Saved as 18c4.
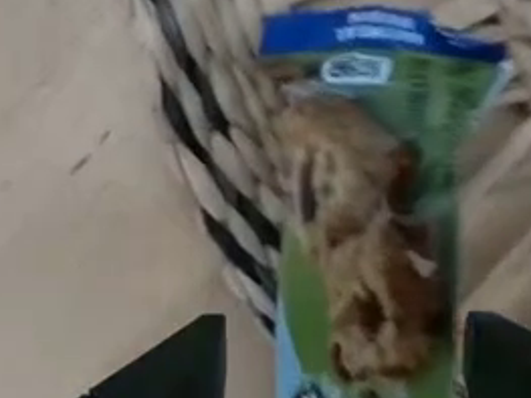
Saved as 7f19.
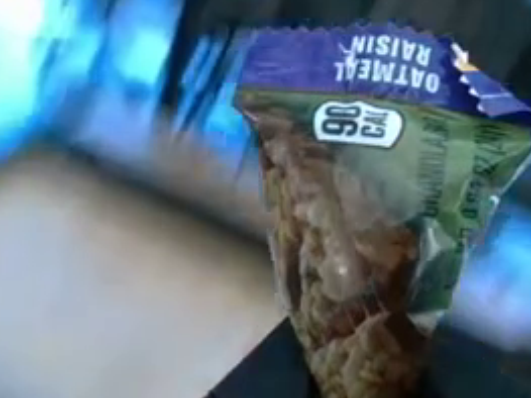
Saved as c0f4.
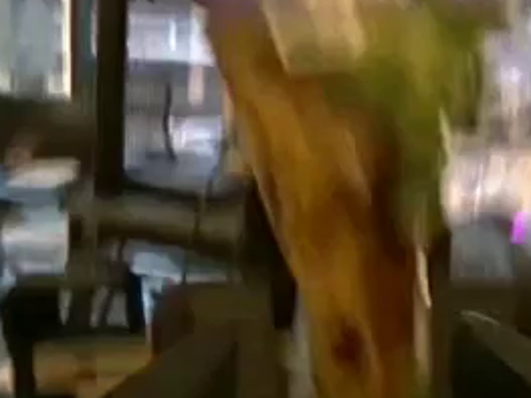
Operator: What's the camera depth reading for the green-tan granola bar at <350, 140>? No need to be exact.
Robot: 10 cm
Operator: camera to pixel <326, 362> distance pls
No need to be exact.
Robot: 10 cm
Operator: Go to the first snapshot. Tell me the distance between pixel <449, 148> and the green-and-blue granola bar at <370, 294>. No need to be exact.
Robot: 3 cm
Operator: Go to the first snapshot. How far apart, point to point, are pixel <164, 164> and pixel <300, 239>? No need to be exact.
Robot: 3 cm
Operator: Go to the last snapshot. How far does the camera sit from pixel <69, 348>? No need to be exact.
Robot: 18 cm
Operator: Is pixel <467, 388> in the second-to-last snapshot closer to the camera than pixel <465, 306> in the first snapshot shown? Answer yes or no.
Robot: yes
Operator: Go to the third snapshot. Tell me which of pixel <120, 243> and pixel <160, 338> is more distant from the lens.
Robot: pixel <120, 243>
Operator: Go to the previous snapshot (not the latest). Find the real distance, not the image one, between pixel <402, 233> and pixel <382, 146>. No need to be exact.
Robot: 1 cm
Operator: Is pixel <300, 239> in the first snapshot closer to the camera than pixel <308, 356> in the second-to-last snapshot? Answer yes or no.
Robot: no
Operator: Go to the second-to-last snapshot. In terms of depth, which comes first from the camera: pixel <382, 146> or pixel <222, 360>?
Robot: pixel <382, 146>
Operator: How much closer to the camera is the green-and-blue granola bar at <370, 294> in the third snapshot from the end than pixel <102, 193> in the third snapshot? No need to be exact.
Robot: 93 cm
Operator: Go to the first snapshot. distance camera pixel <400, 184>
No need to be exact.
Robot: 11 cm
